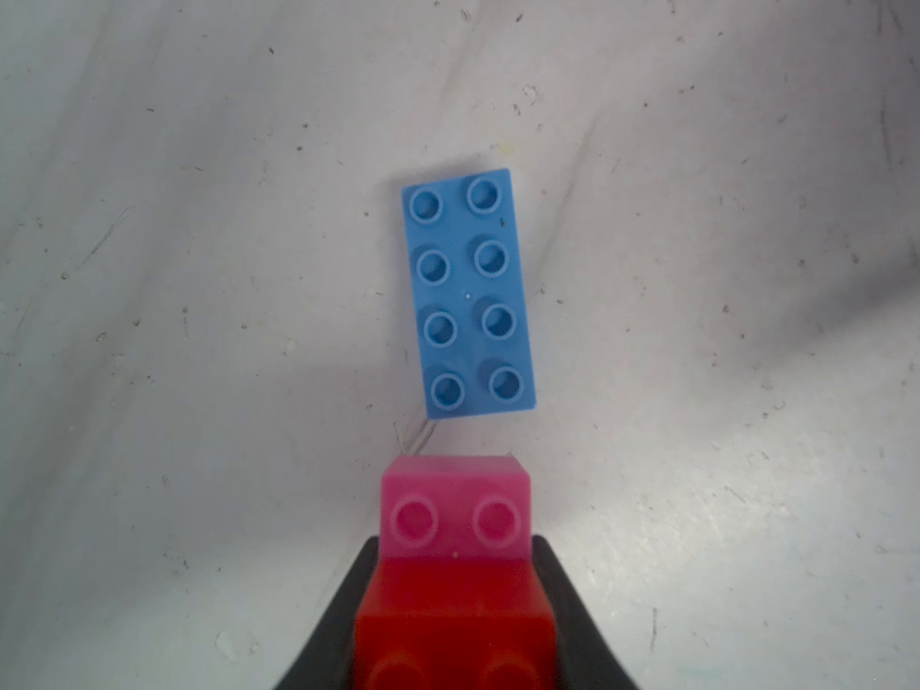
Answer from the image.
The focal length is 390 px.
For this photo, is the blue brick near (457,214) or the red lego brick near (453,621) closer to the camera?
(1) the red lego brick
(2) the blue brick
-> (1) the red lego brick
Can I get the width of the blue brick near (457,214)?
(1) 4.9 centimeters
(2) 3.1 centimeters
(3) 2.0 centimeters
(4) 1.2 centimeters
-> (2) 3.1 centimeters
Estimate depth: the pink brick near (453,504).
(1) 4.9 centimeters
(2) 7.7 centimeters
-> (2) 7.7 centimeters
